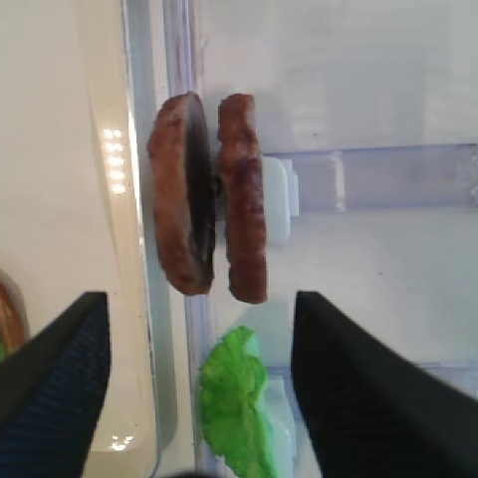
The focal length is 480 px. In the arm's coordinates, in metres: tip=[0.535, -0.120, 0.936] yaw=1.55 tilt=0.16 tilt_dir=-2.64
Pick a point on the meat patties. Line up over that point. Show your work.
Meat patties: pixel (209, 199)
Spot straight below the gripper: (215, 238)
Error right in the picture ≈ -0.003 m
Error up in the picture ≈ 0.014 m
Picture right, in the arm's axes = (cos(yaw), sin(yaw)) = (cos(1.55), sin(1.55)) = (0.021, 1.000)
Picture up, in the arm's axes = (-sin(yaw), cos(yaw)) = (-1.000, 0.021)
Move = error right × picture right + error up × picture up = -0.003 × (0.021, 1.000) + 0.014 × (-1.000, 0.021) = (-0.014, -0.003) m
New position = tip + move = (0.535, -0.120) + (-0.014, -0.003) = (0.521, -0.123) m
Distance to move = √((-0.014)² + (-0.003)²) = 0.014 m
Lined up to begin with (within 0.02 m)? 0.014 < 0.02, so yes
